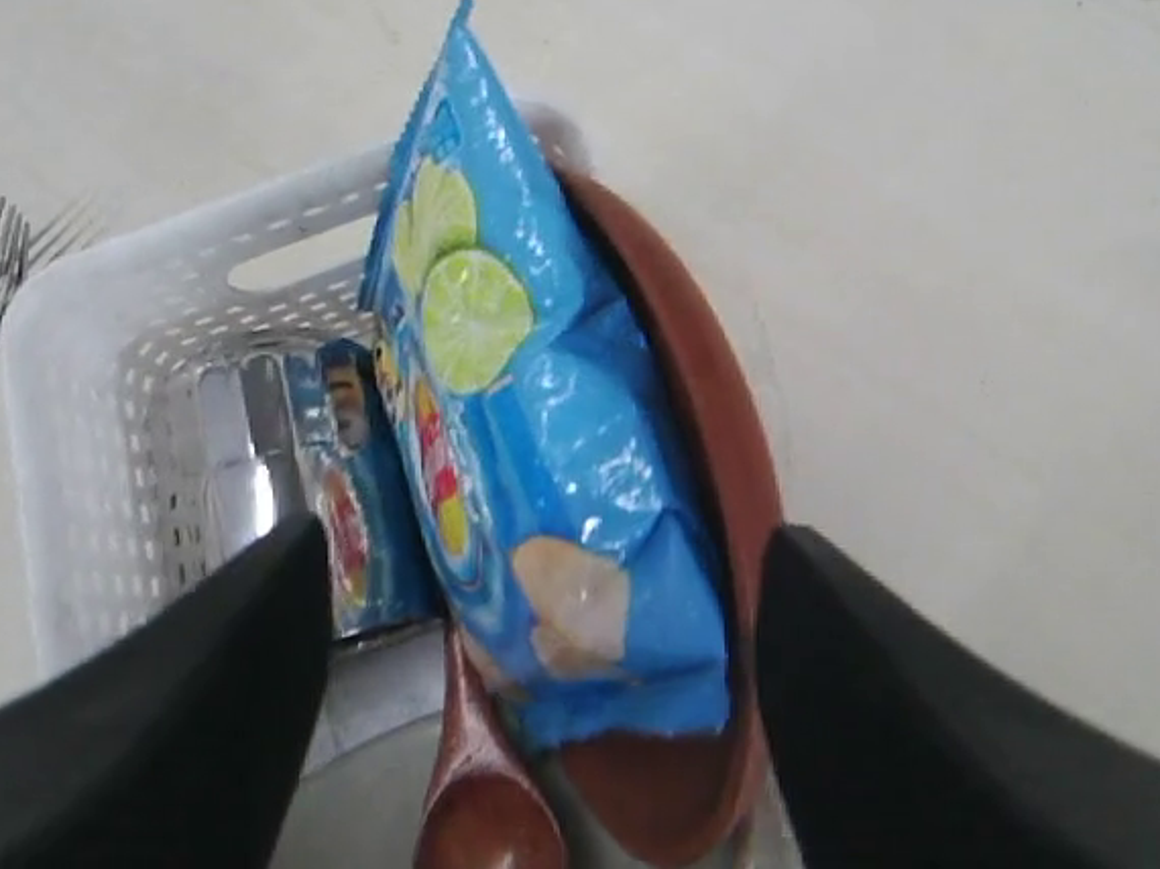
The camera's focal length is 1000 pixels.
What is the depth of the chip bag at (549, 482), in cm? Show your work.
Physical size ≈ 12.7 cm
Edge pixels: (425, 83), (626, 726)
Size in pixels = √((626 − 425)² + (726 − 83)²) = 674 px
Depth = focal length × physical size / size in pixels = 1000 × 12.7 / 674 = 18.8 cm
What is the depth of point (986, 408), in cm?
27.8
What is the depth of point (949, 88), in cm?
30.7
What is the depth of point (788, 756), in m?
0.11
